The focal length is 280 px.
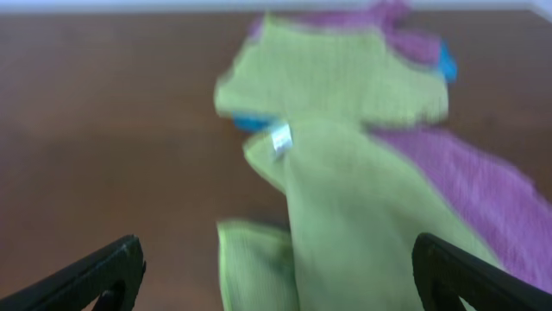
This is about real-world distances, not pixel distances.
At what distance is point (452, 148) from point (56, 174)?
1.272 ft

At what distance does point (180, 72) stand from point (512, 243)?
0.406 m

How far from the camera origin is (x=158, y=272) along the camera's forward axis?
214 millimetres

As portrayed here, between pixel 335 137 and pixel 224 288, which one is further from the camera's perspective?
pixel 335 137

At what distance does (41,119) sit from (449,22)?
2.146 ft

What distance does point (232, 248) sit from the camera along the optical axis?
20.1 centimetres

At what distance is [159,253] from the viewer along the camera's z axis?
22.4 centimetres

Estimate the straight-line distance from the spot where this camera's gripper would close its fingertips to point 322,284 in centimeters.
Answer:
11.1

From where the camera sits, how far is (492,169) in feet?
0.842

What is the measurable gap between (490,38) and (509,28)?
64mm

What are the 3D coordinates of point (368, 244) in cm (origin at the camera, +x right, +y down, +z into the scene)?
(6.9, 6.5, 20.1)

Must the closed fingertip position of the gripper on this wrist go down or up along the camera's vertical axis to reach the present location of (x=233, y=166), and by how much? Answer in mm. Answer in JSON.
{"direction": "up", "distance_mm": 23}

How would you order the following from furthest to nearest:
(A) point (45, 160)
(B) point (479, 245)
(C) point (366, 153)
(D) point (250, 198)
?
(A) point (45, 160) > (D) point (250, 198) > (C) point (366, 153) > (B) point (479, 245)

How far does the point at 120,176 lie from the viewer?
274 mm

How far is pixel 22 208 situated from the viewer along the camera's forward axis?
0.818 ft

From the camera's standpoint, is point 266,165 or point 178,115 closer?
point 266,165

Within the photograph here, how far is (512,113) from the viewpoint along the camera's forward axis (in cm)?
34.0

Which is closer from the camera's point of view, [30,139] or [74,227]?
[74,227]

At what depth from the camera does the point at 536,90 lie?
37.1 centimetres

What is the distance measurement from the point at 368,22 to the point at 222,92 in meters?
0.266

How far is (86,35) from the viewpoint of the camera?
0.463 m

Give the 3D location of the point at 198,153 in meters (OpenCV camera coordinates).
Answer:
(-0.078, -0.001, 0.294)

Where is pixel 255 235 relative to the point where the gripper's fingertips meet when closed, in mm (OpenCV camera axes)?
(-13, 26, 116)

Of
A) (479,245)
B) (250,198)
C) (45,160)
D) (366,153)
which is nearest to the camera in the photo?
(479,245)

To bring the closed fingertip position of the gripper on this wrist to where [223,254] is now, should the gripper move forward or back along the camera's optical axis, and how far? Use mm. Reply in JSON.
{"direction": "forward", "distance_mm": 105}

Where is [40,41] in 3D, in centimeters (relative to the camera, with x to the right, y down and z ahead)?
(-37.8, -18.2, 44.8)

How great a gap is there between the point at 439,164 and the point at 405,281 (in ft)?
0.370
